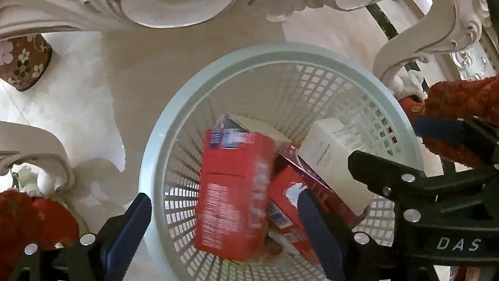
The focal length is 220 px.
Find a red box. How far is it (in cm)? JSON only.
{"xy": [231, 194], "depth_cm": 16.2}
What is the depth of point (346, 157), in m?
0.18
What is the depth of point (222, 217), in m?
0.16
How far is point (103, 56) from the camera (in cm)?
43.0
